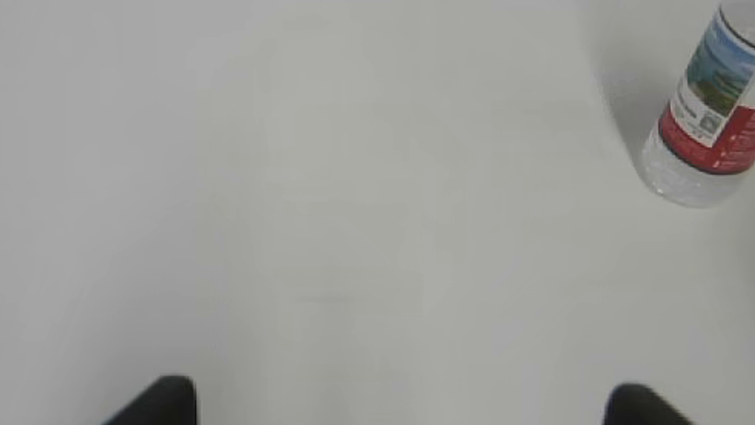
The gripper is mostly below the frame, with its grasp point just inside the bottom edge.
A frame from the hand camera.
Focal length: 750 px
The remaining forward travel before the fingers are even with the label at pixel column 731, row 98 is 12 inches.
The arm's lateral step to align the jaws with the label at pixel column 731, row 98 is 7 inches to the right.
